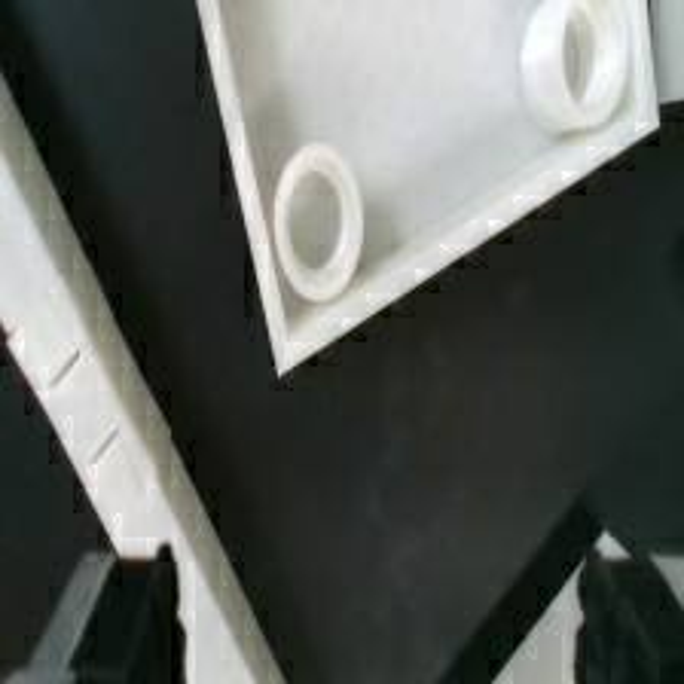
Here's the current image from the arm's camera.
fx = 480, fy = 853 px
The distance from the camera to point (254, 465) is 8.2 inches.
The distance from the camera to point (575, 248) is 8.9 inches.
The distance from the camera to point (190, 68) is 7.4 inches.
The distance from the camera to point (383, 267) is 7.6 inches.
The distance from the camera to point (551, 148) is 8.4 inches.
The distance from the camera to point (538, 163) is 8.1 inches.
